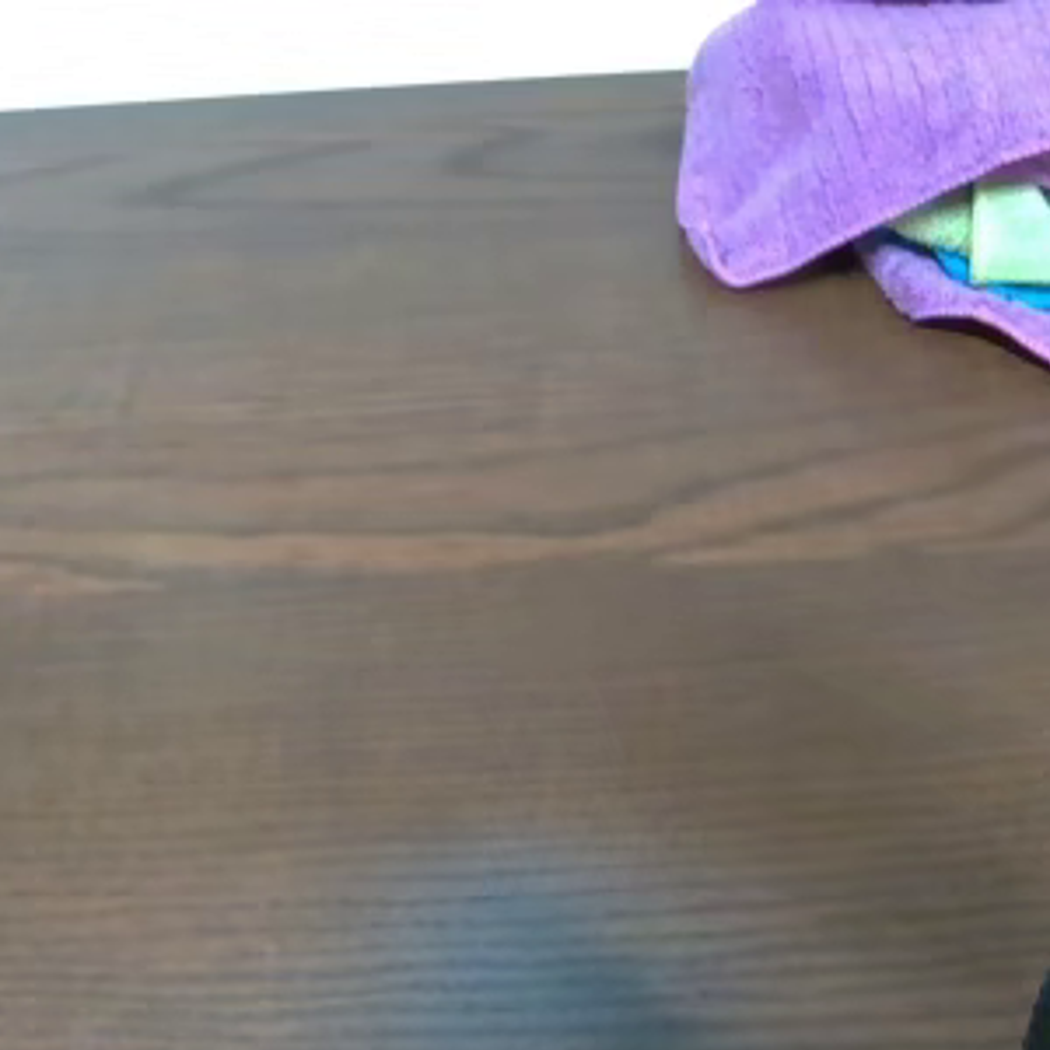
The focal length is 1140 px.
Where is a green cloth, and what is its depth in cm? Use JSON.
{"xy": [1016, 225], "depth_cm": 36.8}
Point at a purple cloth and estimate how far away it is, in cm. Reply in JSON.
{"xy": [869, 103], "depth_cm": 38.7}
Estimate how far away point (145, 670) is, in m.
0.304
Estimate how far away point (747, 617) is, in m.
0.305
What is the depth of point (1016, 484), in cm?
33.6
